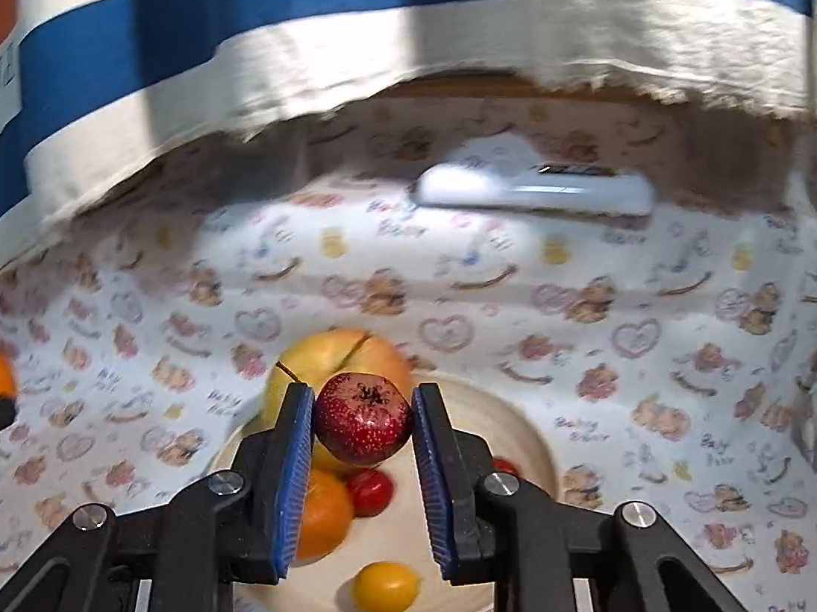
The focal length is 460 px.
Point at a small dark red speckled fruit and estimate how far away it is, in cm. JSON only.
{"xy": [360, 415], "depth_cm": 11.1}
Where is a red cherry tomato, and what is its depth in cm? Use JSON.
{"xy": [372, 490], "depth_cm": 22.4}
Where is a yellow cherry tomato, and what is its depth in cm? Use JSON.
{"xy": [385, 590], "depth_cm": 16.4}
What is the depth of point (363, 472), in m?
0.23
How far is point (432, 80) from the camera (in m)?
0.36
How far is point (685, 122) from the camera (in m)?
0.29
